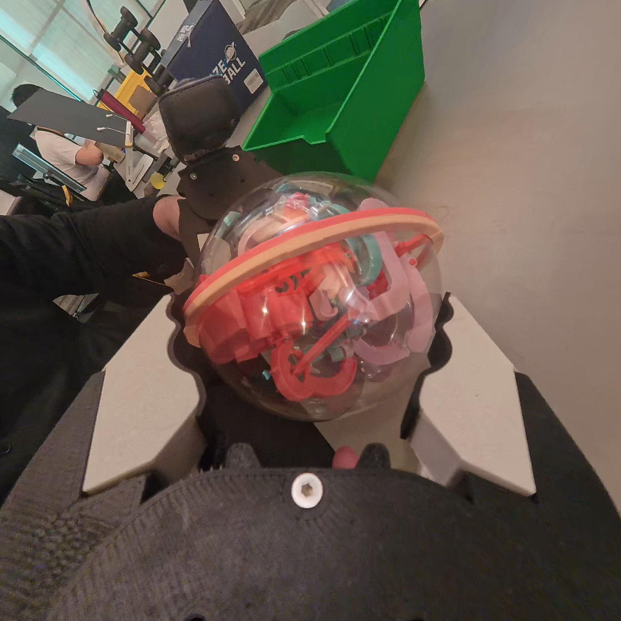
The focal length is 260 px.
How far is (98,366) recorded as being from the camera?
0.33 m

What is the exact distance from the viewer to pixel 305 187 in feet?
0.44

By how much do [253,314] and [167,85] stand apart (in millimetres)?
1541

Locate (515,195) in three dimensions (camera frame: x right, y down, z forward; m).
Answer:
(0.180, -0.101, 0.229)

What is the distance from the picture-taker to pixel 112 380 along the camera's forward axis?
0.249 feet

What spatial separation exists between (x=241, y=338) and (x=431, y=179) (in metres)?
0.28

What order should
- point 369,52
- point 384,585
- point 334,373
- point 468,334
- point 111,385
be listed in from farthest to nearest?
1. point 369,52
2. point 334,373
3. point 468,334
4. point 111,385
5. point 384,585

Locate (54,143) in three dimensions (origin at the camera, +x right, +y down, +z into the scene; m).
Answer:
(-1.569, -1.025, 1.599)

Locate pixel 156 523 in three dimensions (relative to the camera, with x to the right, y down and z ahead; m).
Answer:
(-0.027, 0.037, 0.045)

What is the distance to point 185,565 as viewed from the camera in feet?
0.13

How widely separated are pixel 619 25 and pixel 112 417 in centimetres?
46.2

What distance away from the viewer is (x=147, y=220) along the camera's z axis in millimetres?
326

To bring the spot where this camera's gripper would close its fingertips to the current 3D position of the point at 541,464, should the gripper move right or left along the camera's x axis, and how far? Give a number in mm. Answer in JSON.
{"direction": "right", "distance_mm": 51}

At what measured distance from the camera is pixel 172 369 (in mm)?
80

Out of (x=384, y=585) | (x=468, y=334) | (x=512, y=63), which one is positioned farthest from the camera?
(x=512, y=63)

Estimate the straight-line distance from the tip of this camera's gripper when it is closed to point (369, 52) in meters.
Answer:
0.39

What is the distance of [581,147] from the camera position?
0.21 m

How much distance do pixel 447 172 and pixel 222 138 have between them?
0.23m

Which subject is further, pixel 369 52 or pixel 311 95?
pixel 311 95

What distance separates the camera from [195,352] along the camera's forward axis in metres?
0.39

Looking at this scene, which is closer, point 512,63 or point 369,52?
point 512,63

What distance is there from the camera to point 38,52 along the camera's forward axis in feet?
11.04

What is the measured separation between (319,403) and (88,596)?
10.3 centimetres

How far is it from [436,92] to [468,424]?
16.34 inches

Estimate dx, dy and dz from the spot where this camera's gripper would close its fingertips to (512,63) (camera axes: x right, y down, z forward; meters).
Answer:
(0.217, -0.250, 0.127)

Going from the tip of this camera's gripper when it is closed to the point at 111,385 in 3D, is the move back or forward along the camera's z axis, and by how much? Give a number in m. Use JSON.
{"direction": "back", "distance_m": 0.078}

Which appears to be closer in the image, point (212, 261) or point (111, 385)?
point (111, 385)
